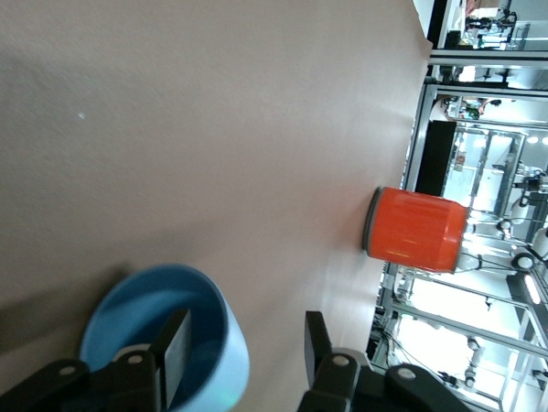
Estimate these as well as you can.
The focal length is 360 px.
pixel x=287, y=165 z-depth: 38 cm
pixel x=116, y=4–pixel x=240, y=195 distance: 17 cm
camera depth of pixel x=274, y=203: 37 cm
camera depth of pixel x=240, y=195: 30 cm
point-to-point distance pixel x=5, y=316–pixel x=512, y=53: 130 cm
pixel x=512, y=53 observed depth: 104 cm
pixel x=5, y=316 z distance from camera: 15 cm
depth to pixel x=273, y=237: 38 cm
